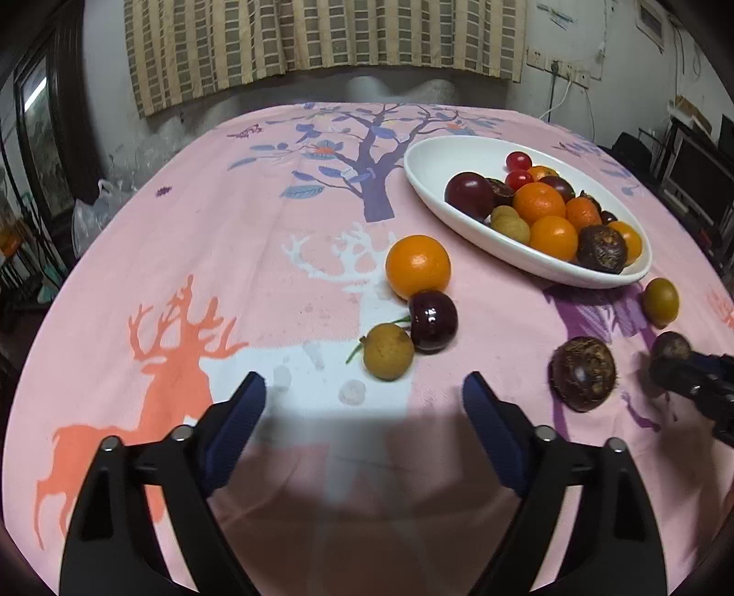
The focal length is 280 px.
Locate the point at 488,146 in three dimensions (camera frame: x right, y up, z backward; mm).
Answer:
(155, 192, -286)

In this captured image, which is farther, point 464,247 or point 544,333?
point 464,247

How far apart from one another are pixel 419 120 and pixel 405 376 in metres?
0.433

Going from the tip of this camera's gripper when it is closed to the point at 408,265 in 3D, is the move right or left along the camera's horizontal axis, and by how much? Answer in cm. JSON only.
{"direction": "right", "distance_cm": 2.4}

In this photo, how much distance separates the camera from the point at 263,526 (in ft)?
0.279

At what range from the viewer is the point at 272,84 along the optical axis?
2.460 feet

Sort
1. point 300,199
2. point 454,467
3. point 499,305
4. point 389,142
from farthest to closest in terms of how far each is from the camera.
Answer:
1. point 389,142
2. point 300,199
3. point 499,305
4. point 454,467

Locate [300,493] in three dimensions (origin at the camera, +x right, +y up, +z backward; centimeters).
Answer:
(-2.6, -8.1, -9.7)

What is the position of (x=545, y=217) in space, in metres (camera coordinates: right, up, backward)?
(0.124, 0.058, -0.157)

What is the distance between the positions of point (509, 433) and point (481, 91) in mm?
1156

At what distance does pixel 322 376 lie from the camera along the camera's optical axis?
13.6cm

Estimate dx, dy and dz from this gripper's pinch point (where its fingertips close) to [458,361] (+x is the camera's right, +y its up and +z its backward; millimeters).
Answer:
(49, 4, -7)

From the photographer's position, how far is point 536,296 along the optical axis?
0.510 ft

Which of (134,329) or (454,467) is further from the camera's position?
(134,329)

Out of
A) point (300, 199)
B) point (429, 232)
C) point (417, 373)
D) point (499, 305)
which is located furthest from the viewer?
point (300, 199)

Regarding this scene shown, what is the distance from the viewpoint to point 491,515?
86 mm

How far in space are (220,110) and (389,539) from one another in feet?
4.009

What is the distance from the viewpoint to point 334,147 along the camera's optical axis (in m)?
0.332

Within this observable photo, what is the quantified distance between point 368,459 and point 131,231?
317 millimetres

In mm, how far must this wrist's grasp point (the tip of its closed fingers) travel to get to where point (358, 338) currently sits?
25

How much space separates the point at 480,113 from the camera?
1.593 ft

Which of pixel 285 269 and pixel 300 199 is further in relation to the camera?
pixel 300 199

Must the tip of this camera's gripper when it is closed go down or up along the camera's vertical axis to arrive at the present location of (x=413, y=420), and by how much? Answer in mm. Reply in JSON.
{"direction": "down", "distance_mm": 19}

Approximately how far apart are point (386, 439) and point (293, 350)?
0.066 metres

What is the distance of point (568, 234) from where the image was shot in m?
0.147

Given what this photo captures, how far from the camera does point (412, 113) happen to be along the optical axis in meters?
0.422

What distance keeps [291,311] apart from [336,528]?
11.8cm
